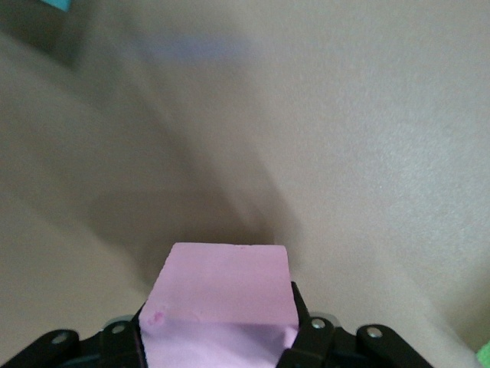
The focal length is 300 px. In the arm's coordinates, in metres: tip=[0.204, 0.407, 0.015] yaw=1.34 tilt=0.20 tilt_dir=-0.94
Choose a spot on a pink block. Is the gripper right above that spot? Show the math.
Pink block: pixel (223, 284)
Going straight down, the gripper lands at: (227, 293)
Gap right in the picture ≈ 0.003 m
Gap up in the picture ≈ 0.021 m
Picture right, in the arm's axes = (cos(yaw), sin(yaw)) = (cos(1.34), sin(1.34)) = (0.229, 0.973)
Picture up, in the arm's axes = (-sin(yaw), cos(yaw)) = (-0.973, 0.229)
Move = gap right × picture right + gap up × picture up = 0.003 × (0.229, 0.973) + 0.021 × (-0.973, 0.229) = (-0.020, 0.008) m
New position = tip + move = (0.204, 0.407) + (-0.020, 0.008) = (0.184, 0.415) m
Distance to move = √((-0.020)² + 0.008²) = 0.022 m
Lined up (within 0.02 m)? 0.022 ≥ 0.02, so no
